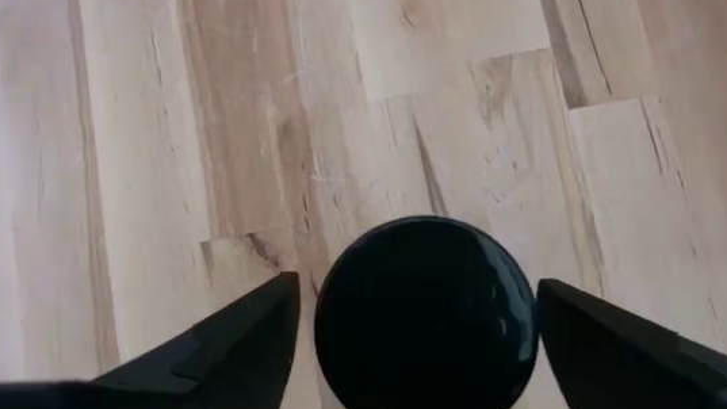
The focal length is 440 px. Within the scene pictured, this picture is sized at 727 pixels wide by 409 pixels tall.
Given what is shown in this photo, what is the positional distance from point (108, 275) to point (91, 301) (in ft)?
0.047

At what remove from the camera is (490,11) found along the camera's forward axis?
0.209m

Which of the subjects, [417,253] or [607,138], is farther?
[607,138]

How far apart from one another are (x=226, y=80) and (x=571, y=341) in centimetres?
18.9

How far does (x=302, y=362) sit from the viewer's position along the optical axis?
7.63 inches

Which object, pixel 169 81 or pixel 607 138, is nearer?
pixel 607 138

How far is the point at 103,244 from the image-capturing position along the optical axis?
20.9 centimetres

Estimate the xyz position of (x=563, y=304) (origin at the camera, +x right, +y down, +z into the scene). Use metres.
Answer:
(0.043, 0.021, 0.091)

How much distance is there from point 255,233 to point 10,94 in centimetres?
14.3

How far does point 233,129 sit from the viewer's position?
0.694 feet

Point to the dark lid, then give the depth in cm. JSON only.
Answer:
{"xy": [425, 328], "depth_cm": 8.3}

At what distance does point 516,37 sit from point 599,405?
0.175 metres

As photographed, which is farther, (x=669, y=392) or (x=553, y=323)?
(x=553, y=323)

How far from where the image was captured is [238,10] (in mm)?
220

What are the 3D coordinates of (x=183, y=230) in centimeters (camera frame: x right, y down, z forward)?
(-8.4, 1.2, 20.7)

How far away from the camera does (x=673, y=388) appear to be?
61mm

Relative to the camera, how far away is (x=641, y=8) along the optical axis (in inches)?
8.02

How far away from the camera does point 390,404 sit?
8.2cm
